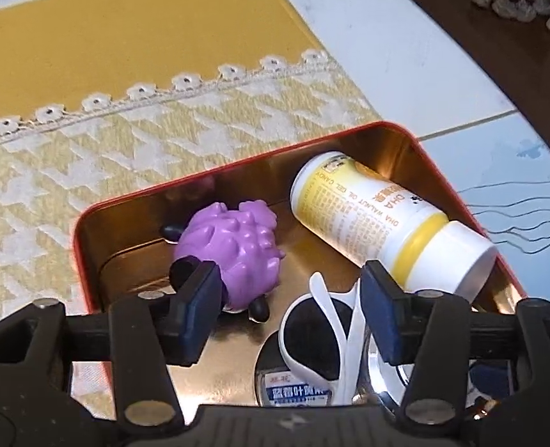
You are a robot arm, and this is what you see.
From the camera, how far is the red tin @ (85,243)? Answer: about 213 mm
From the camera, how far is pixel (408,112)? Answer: about 351 mm
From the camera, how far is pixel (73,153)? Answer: about 302 mm
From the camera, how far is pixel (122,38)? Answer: about 363 mm
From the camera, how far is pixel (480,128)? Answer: about 349 mm
